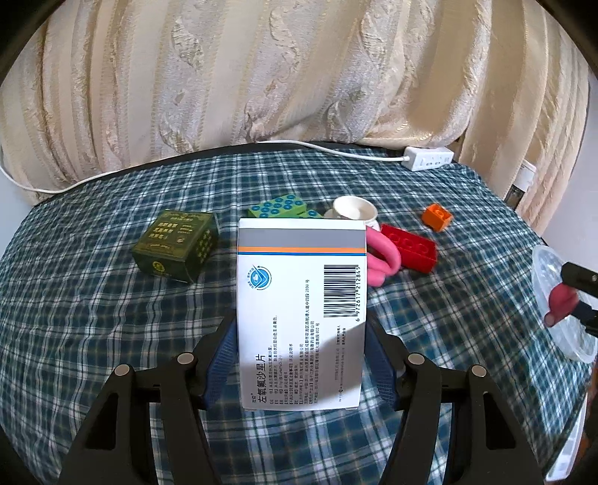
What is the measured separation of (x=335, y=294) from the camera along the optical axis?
0.106 m

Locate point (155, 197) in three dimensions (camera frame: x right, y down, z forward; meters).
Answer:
(-0.210, -0.079, 0.282)

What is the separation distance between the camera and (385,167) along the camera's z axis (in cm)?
39.5

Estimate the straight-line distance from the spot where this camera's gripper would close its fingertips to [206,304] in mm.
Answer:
86

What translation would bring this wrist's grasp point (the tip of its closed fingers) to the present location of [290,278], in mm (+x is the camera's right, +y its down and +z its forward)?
(-4, -23, -24)

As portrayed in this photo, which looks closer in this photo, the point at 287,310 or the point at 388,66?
the point at 287,310

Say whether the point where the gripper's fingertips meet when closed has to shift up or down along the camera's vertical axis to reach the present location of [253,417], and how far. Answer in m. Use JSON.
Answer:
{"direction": "down", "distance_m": 0.069}

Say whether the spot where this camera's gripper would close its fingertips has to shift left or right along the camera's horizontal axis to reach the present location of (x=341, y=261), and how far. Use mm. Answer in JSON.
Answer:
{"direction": "right", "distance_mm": 20}

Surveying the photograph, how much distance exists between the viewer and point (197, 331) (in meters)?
0.155

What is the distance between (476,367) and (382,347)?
0.041 m

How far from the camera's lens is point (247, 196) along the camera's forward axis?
11.23 inches

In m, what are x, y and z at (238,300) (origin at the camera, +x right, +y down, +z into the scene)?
(-0.029, 0.023, 0.104)

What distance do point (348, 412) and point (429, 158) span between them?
47.6 cm

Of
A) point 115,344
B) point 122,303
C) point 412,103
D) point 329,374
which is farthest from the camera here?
point 412,103

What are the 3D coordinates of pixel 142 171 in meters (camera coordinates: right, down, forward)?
(-0.303, -0.158, 0.351)

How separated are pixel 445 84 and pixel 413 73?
0.273 feet

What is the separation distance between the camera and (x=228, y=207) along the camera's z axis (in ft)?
0.874

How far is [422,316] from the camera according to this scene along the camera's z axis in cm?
17.6

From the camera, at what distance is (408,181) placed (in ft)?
1.188

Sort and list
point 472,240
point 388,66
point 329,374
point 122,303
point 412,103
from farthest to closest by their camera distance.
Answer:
point 412,103 > point 388,66 > point 472,240 > point 122,303 > point 329,374

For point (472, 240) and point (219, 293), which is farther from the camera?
point (472, 240)

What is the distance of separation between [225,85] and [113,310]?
1.263 feet

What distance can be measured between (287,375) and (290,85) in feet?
1.412

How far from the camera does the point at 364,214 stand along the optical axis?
0.785ft

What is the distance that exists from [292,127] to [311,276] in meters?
0.399

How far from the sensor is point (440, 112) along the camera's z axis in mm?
337
